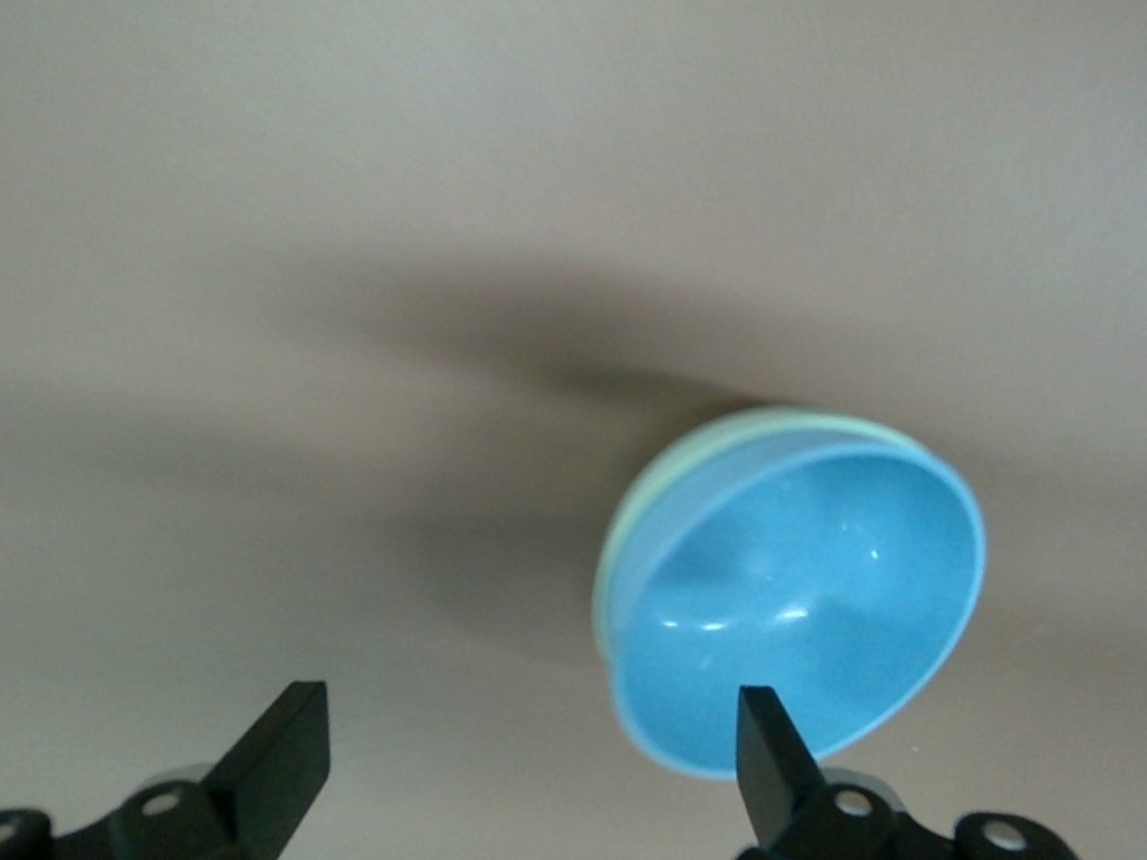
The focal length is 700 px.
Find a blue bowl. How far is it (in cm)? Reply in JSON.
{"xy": [794, 550], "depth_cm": 26.1}
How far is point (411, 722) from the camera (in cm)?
30.9
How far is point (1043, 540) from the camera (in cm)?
29.7
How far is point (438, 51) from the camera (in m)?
0.207
